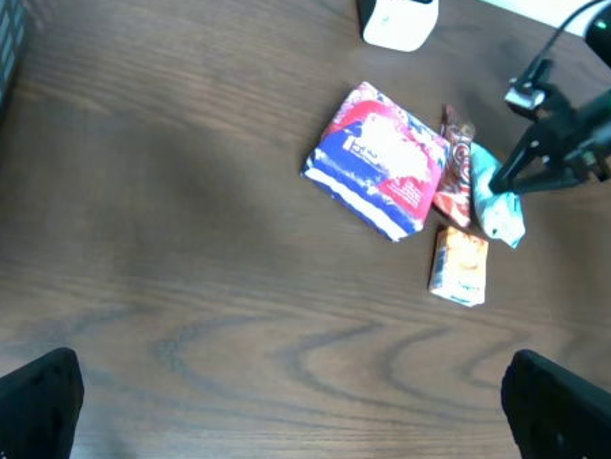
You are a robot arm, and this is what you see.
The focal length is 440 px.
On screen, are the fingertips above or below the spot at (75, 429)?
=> In the image, the fingertips are above the spot at (75, 429).
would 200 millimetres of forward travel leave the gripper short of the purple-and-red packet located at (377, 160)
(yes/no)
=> yes
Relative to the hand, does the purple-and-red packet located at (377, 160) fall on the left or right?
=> Right, that's it.
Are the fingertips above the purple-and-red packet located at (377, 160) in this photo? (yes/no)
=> No.
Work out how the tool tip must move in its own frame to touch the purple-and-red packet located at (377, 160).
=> Move the gripper 90 millimetres right, 78 millimetres down and 371 millimetres forward.
